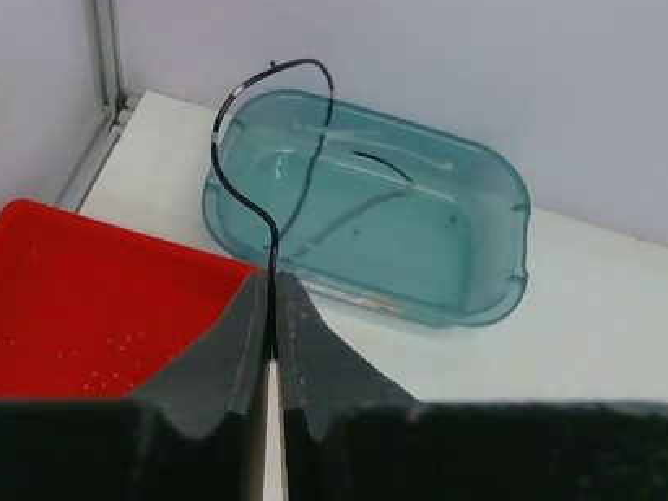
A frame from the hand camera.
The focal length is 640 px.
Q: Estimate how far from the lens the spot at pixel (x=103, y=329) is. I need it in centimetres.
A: 66.4 cm from the camera.
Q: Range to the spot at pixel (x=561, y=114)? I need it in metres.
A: The camera is 0.735 m from the spot at pixel (x=561, y=114).
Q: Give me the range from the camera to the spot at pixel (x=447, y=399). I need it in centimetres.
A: The depth is 71.6 cm.
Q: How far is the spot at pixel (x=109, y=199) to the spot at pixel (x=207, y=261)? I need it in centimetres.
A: It's about 18.6 cm.
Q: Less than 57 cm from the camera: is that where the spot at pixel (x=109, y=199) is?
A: Nope.
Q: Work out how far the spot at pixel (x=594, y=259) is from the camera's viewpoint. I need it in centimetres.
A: Roughly 85.4 cm from the viewpoint.
